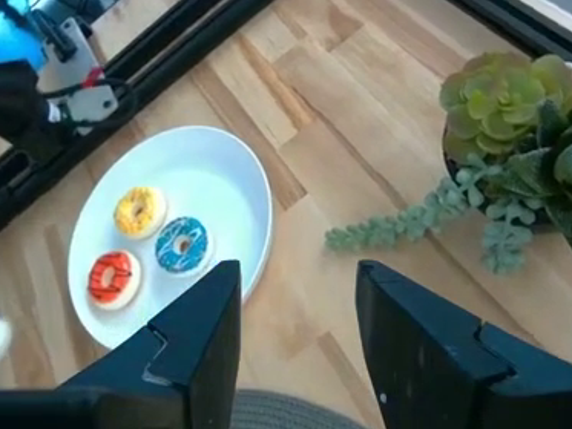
Question: Between the plant at <548, 137> and pixel <215, 293>, how far is it?
a) 13.9 cm b) 21.0 cm
Answer: b)

Question: Which is further off, pixel <215, 293> or the plant at <548, 137>?
a) pixel <215, 293> b) the plant at <548, 137>
Answer: b)

Question: For this image, determine the depth of pixel <123, 351>.
a) 4.5 cm b) 3.0 cm c) 9.8 cm d) 6.6 cm
Answer: d)

